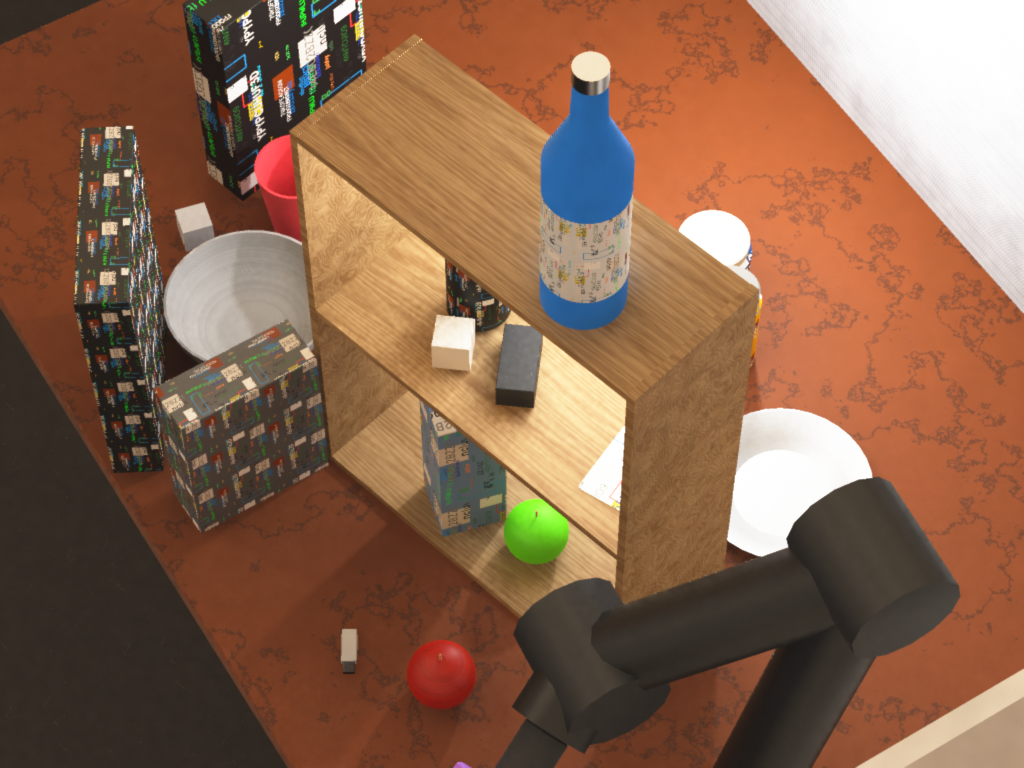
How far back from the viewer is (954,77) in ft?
9.429

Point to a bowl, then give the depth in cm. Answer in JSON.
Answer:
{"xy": [237, 292], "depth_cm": 298.7}

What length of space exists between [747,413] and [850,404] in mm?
113

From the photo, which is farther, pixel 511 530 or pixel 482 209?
pixel 511 530

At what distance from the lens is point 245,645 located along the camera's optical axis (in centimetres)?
274.8

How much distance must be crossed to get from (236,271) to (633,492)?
2.498 feet

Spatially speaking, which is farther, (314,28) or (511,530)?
(314,28)

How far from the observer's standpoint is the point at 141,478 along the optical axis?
9.383 ft

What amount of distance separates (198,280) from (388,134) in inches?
24.01

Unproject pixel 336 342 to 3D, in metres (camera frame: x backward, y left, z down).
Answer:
(-2.714, 0.178, -0.042)

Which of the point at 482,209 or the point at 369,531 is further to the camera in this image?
the point at 369,531

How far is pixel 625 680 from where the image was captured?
7.427ft

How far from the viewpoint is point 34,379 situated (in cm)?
385.4

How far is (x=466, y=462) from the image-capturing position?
106.34 inches

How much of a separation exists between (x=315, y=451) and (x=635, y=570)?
1.516ft

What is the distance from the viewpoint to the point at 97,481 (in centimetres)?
375.9

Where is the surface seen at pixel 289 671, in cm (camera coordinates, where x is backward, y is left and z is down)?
(-273.1, 22.7, 29.3)

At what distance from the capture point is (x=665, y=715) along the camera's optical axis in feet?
8.867

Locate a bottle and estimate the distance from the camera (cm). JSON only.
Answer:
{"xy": [586, 206], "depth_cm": 215.2}
